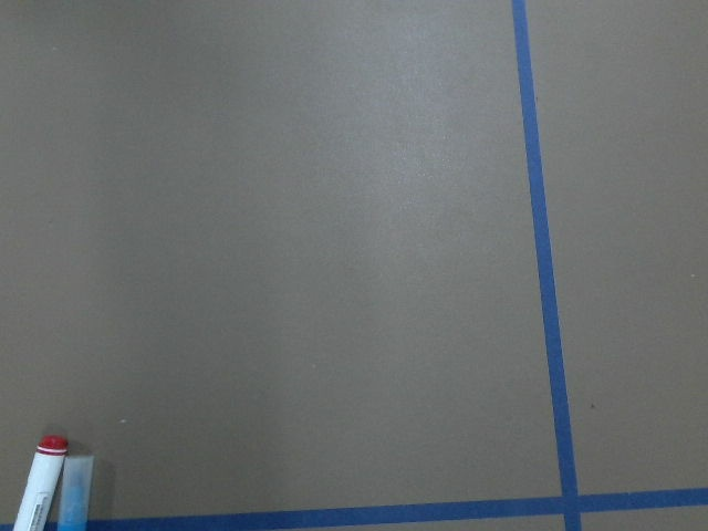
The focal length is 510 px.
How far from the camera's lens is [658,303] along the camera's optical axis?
1.108ft

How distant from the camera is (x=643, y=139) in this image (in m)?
0.362

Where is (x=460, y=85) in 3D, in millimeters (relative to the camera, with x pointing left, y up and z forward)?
(-76, 128, 365)

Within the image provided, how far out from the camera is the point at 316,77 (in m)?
0.361

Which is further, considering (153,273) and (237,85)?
(237,85)

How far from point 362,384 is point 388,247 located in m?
0.090

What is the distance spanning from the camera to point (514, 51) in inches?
14.66

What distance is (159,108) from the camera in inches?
13.84

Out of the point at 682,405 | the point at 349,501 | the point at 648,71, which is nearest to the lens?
the point at 349,501

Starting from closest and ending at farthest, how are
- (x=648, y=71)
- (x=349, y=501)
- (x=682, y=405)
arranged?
(x=349, y=501) < (x=682, y=405) < (x=648, y=71)

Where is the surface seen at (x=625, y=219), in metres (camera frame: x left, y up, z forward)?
(-0.186, 0.030, 0.349)

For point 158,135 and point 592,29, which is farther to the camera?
point 592,29

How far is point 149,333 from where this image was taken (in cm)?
32.0

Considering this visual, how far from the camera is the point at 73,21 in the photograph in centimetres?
36.3

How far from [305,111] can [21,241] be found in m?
0.205

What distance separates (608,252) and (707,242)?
0.071m

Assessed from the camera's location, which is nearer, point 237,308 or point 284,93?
point 237,308

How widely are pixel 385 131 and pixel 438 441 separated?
20.8 cm

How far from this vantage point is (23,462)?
300mm

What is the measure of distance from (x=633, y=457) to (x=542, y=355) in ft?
0.268

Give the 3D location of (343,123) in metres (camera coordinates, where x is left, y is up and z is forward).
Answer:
(0.007, 0.098, 0.355)

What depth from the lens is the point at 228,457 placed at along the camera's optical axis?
0.306m

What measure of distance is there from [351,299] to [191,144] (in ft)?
0.497
